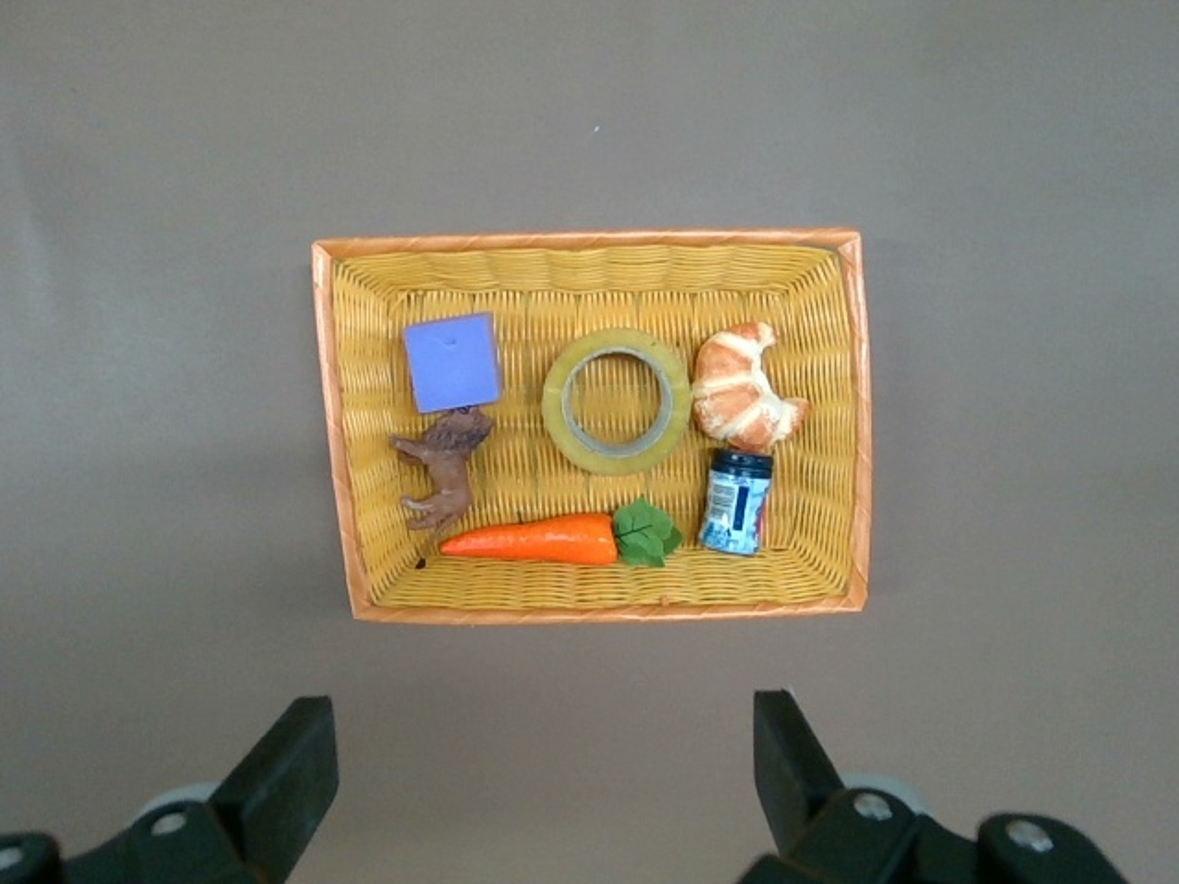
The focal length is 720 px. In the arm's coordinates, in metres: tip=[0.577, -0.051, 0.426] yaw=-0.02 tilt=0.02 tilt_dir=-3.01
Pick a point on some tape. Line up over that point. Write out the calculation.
Tape: at (595, 455)
Where the gripper would land: (583, 461)
Gap right in the picture ~ 0.010 m
Gap up in the picture ~ 0.004 m
Picture right, in the arm's axes = (cos(yaw), sin(yaw)) = (cos(-0.02), sin(-0.02)) = (1.000, -0.020)
Picture up, in the arm's axes = (-sin(yaw), cos(yaw)) = (0.020, 1.000)
Move = gap right * picture right + gap up * picture up = 0.010 * (1.000, -0.020) + 0.004 * (0.020, 1.000) = (0.010, 0.004) m
New position = tip + move = (0.577, -0.051) + (0.010, 0.004) = (0.587, -0.047) m
Length of the move = sqrt(0.010**2 + 0.004**2) = 0.011 m
Already lined up (within 0.02 m)? 0.011 < 0.02, so yes
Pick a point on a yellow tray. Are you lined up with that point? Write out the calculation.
Yellow tray: at (673, 284)
Where the gripper would land: (583, 461)
Gap right in the picture ~ 0.072 m
Gap up in the picture ~ 0.135 m
Picture right, in the arm's axes = (cos(yaw), sin(yaw)) = (cos(-0.02), sin(-0.02)) = (1.000, -0.020)
Picture up, in the arm's axes = (-sin(yaw), cos(yaw)) = (0.020, 1.000)
Move = gap right * picture right + gap up * picture up = 0.072 * (1.000, -0.020) + 0.135 * (0.020, 1.000) = (0.075, 0.134) m
New position = tip + move = (0.577, -0.051) + (0.075, 0.134) = (0.652, 0.083) m
Length of the move = sqrt(0.075**2 + 0.134**2) = 0.154 m
Lined up (within 0.02 m)? 0.154 >= 0.02, so no
